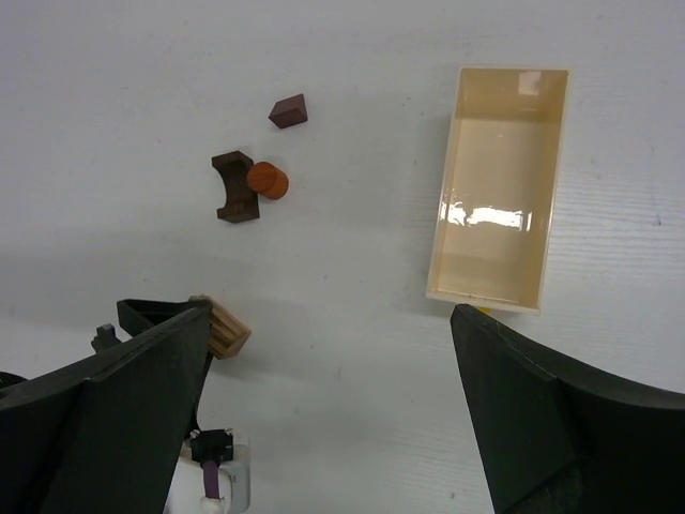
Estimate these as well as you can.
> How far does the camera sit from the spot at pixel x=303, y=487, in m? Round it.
around 0.37 m
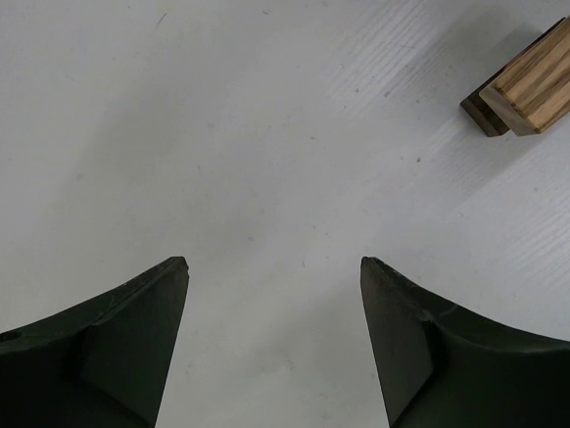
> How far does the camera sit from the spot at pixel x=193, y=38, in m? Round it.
around 0.28 m
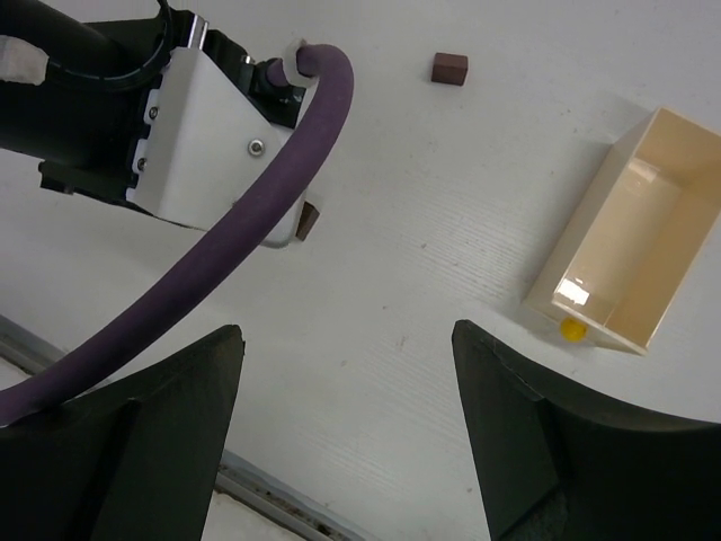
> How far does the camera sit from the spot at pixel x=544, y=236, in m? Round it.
around 0.38 m
